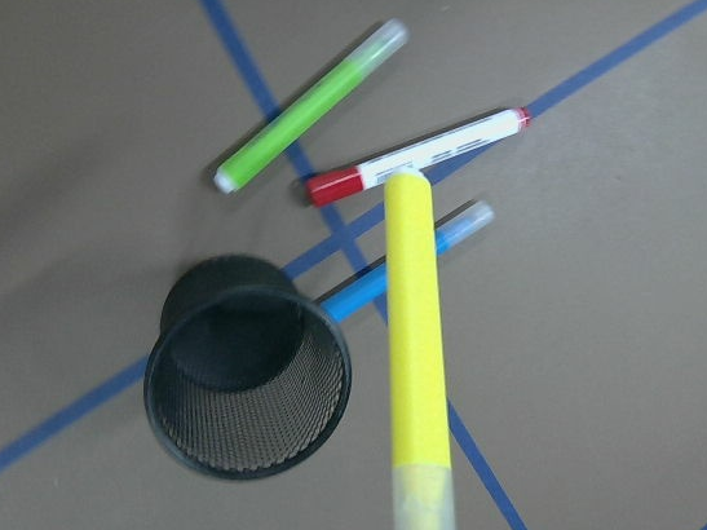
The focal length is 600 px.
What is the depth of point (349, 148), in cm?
35.5
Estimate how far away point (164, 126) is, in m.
0.320
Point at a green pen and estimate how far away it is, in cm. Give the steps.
Position in the image: (354, 67)
Edges: (219, 186), (404, 27)
Apparent size = sqrt((404 - 219)^2 + (186 - 27)^2) = 244 px
True size: about 14.0 cm
Distance = focal length * true size / apparent size = 600 * 14.0 / 244 = 34.4 cm
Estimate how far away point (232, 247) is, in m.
0.345
